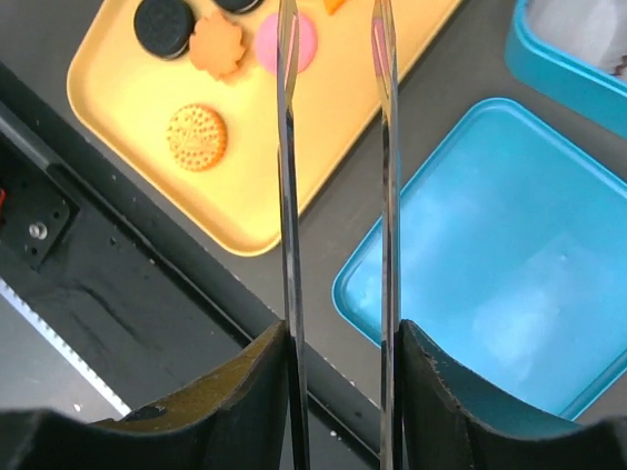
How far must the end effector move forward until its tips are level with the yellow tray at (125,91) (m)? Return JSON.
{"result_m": 0.250}
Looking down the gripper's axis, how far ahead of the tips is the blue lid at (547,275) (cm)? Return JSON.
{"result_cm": 10.5}
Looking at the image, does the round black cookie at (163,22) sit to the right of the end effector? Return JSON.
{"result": false}
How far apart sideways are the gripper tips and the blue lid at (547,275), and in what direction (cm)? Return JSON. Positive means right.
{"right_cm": 13.3}
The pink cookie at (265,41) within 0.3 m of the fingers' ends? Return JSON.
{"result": true}
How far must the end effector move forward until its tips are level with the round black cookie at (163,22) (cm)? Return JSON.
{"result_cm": 26.3}
